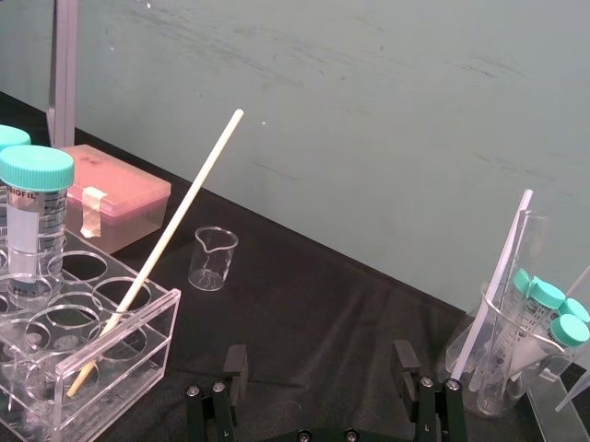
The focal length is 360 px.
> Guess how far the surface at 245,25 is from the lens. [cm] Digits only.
70.4
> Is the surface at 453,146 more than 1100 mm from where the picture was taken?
No
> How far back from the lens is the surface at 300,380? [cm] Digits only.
28.5
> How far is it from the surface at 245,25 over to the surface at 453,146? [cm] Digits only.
45.9
